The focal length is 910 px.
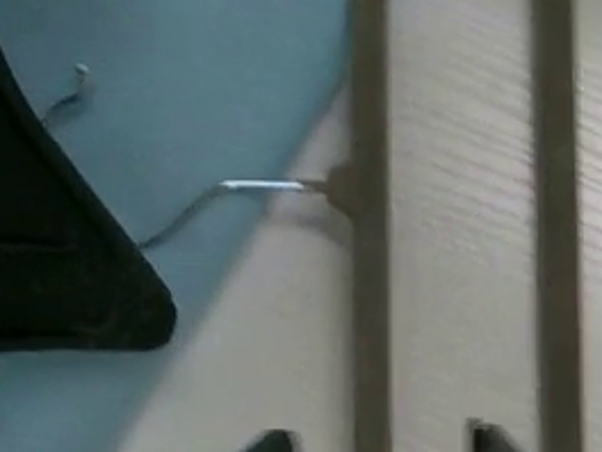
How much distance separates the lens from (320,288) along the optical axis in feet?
0.91

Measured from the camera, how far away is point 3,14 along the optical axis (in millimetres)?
286

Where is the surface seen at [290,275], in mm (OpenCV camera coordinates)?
(-3, 15, 278)

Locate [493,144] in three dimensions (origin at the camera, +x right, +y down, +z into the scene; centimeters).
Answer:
(5.9, -2.5, 27.6)

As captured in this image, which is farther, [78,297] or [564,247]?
[564,247]

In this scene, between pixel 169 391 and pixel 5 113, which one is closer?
pixel 5 113

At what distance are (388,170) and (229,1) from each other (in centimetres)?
6.8

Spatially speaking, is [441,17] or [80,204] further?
[441,17]

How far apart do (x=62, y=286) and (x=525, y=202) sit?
0.453 feet

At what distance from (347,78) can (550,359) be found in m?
0.10

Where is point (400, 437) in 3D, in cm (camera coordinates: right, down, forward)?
(3.0, 6.3, 26.6)

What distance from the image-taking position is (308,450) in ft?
0.88

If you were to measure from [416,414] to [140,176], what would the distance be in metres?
0.11

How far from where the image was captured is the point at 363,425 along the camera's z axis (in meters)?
0.27

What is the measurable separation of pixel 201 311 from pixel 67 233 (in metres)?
0.08

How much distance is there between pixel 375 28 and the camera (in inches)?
11.04

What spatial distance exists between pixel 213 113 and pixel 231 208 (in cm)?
2.9

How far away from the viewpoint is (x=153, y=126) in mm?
275

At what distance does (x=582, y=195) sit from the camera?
0.884ft

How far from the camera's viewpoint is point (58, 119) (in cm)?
27.8

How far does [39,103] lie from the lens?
0.28 metres
